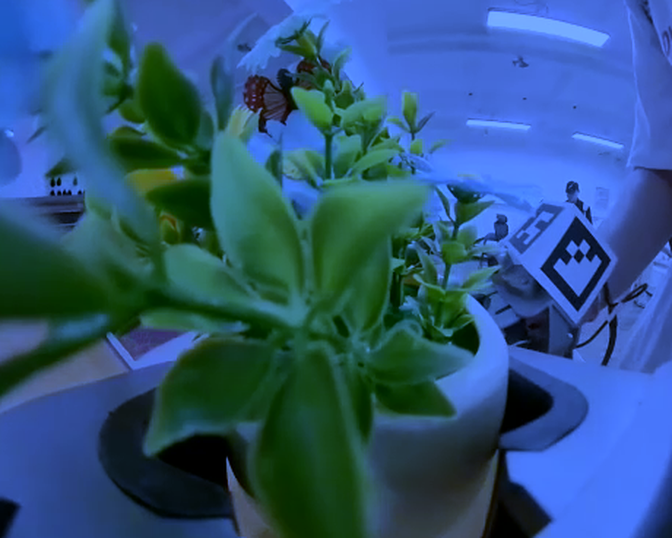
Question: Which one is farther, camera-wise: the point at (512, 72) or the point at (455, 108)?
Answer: the point at (455, 108)

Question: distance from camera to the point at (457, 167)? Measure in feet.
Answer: 14.2ft

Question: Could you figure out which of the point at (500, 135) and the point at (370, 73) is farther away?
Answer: the point at (500, 135)

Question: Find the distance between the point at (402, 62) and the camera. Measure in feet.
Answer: 7.9ft

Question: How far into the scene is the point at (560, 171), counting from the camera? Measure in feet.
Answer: 10.2ft

